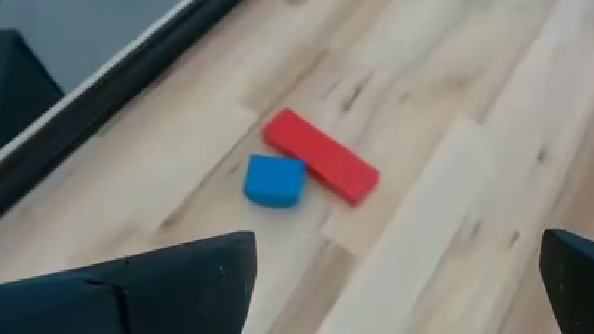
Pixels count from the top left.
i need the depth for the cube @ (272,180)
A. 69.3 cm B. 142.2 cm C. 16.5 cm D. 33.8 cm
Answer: D
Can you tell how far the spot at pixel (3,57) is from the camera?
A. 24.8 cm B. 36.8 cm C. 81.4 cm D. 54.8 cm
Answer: C
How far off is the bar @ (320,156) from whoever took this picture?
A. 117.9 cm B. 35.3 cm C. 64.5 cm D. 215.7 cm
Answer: B
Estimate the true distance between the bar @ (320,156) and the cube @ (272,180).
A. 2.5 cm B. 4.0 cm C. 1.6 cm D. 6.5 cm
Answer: B
